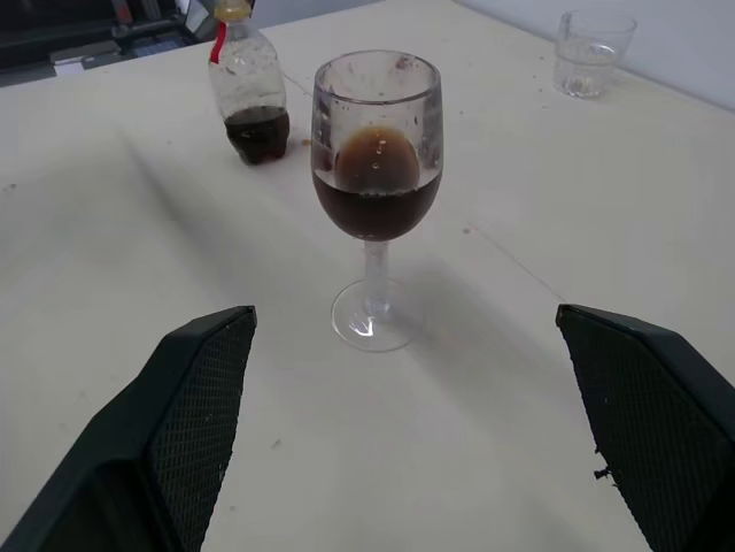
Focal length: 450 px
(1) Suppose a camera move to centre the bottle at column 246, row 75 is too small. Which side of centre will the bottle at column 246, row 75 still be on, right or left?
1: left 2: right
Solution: 1
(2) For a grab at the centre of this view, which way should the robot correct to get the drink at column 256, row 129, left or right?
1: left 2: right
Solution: 1
